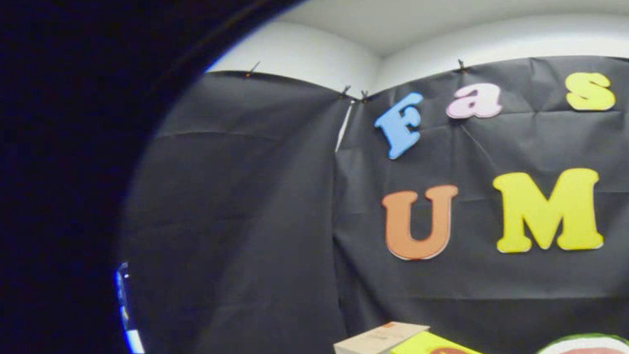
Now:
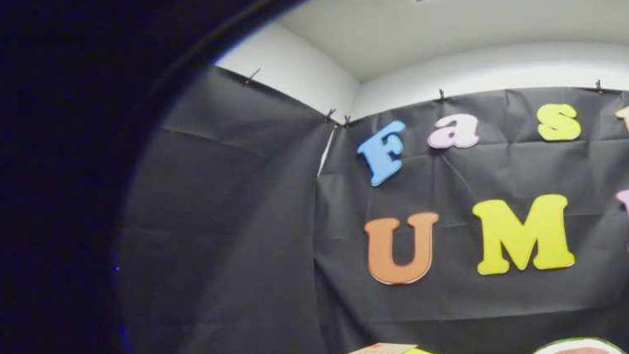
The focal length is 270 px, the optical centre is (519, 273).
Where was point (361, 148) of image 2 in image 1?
[379, 121]
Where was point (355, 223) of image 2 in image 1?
[373, 197]
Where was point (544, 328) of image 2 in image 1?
[565, 314]
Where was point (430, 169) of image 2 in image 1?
[450, 140]
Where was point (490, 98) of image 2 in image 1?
[514, 66]
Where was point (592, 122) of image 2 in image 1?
[628, 92]
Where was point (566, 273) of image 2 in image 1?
[593, 255]
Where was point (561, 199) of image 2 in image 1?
[591, 174]
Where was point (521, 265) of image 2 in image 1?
[544, 244]
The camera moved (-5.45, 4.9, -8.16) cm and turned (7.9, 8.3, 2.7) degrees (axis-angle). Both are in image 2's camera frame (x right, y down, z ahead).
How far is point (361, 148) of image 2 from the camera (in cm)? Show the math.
Match in image 1: (379, 121)
Lens distortion: too large to triangulate
Depth ≈ 103.3 cm
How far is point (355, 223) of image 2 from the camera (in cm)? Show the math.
Match in image 1: (373, 197)
Lens distortion: too large to triangulate
Depth ≈ 102.1 cm
